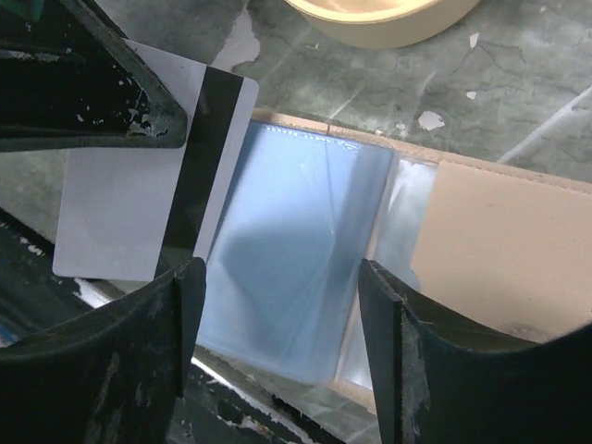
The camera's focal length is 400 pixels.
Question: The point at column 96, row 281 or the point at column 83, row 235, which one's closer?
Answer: The point at column 83, row 235.

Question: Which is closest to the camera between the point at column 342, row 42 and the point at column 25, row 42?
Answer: The point at column 25, row 42.

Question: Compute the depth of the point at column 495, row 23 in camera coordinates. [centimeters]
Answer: Approximately 13.0cm.

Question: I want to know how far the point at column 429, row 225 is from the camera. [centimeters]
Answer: Approximately 14.7cm.

